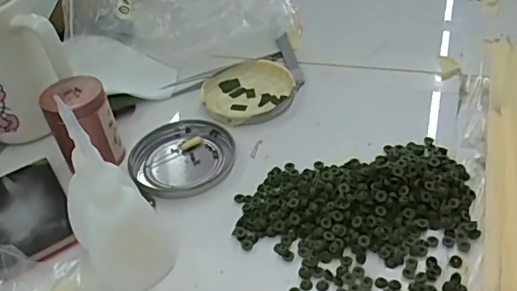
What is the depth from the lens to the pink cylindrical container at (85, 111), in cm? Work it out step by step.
Edges: (81, 75), (116, 165)
True size across the line of sight ≈ 7.2 cm
Size in the image = √((116 − 81)² + (165 − 75)²) = 97 px
Focal length ≈ 530 px
Depth = focal length × true size ÷ size in the image = 530 × 7.2 ÷ 97 = 39.3 cm
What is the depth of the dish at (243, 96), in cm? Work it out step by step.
Edges: (200, 92), (296, 92)
True size across the line of sight ≈ 8.3 cm
Size in the image = 296 − 200 = 96 px
Depth = focal length × true size ÷ size in the image = 530 × 8.3 ÷ 96 = 45.8 cm
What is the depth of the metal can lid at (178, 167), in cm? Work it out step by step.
Edges: (127, 158), (234, 158)
True size across the line of sight ≈ 8.2 cm
Size in the image = 234 − 127 = 107 px
Depth = focal length × true size ÷ size in the image = 530 × 8.2 ÷ 107 = 40.6 cm
